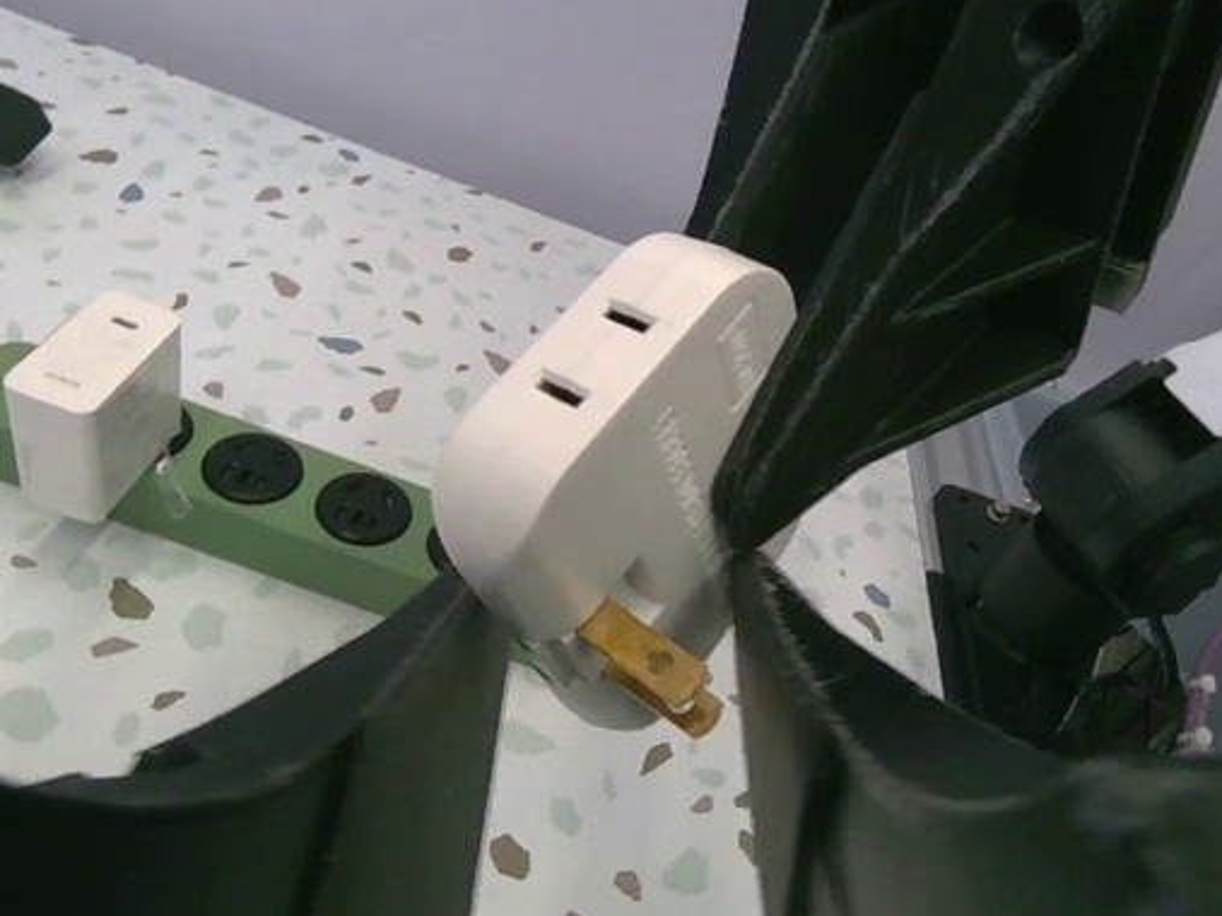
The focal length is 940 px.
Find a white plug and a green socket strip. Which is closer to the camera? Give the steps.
White plug: at (95, 403), depth ≈ 28.5 cm
Green socket strip: at (278, 536), depth ≈ 34.7 cm
Comparison: 28.5 < 34.7
Answer: white plug
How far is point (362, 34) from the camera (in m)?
0.623
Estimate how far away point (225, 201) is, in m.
0.532
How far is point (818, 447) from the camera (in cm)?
13.6
